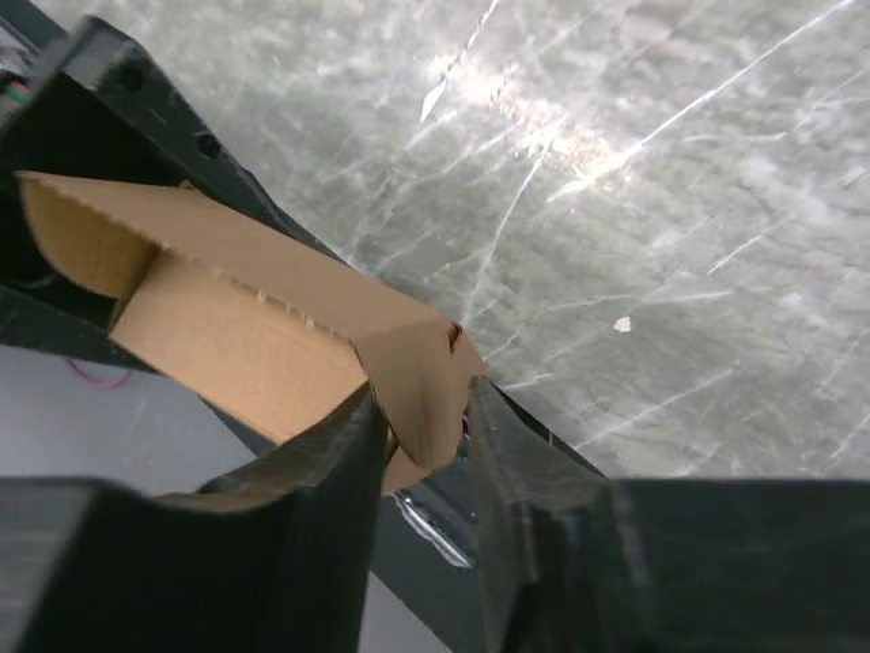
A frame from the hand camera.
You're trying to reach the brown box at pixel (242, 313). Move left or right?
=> Left.
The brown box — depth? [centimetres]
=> 17.5 cm.
